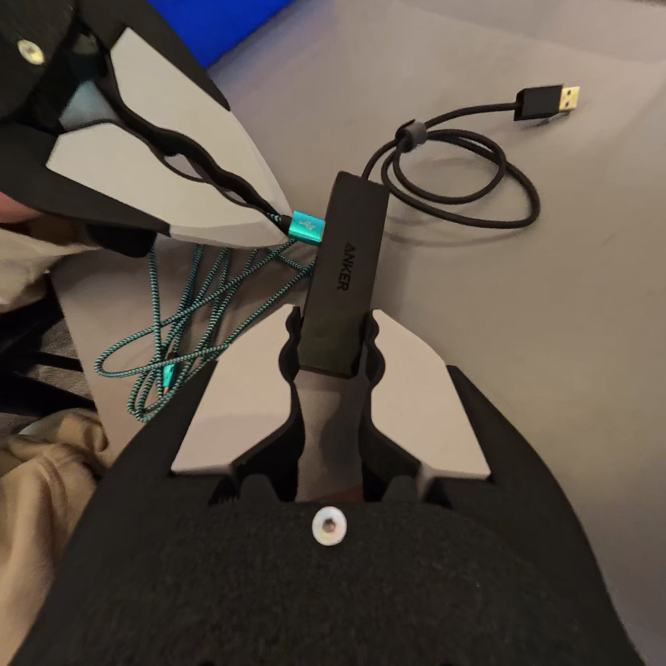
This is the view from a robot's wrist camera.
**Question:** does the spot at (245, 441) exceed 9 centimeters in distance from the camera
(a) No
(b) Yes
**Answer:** a

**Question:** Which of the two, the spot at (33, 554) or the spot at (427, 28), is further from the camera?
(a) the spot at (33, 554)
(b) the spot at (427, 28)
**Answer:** b

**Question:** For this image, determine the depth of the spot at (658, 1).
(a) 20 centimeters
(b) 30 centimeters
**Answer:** a

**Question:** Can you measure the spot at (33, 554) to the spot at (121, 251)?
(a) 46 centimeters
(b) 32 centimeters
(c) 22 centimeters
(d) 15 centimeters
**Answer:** c

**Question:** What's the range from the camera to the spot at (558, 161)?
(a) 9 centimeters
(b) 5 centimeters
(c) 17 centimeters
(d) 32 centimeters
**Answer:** c

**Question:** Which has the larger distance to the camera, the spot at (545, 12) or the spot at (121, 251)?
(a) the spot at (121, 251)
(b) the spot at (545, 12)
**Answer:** b

